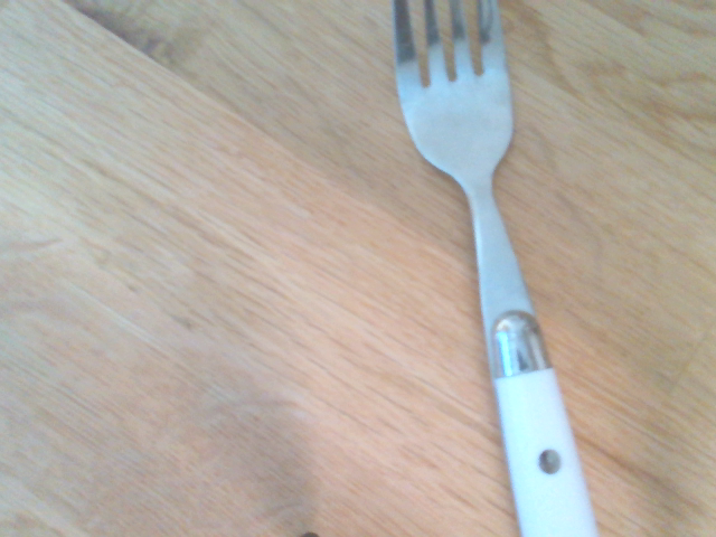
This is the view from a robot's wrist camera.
i need the depth for the point at <142, 248>
[mm]
Answer: 174
Is the point at <389, 305> at less than 80 mm from the camera? Yes or no?
Answer: No
Please tell me the depth of the point at <57, 323> as seen from the camera. [mm]
Answer: 172
how far between the point at <389, 305> and the point at <492, 387>
[mm]
Answer: 32
Is the point at <492, 387> nearer than 300 mm to the camera or not? Yes or no?
Answer: Yes
Can you estimate how far the point at <431, 140> is from the point at <142, 248> (mm)?
Answer: 79
Quick check: how far is the point at <57, 323> from the point at <290, 498> (mm)?
Answer: 73
how far away is the point at <431, 140> from the camera in this shot
[mm]
Answer: 173
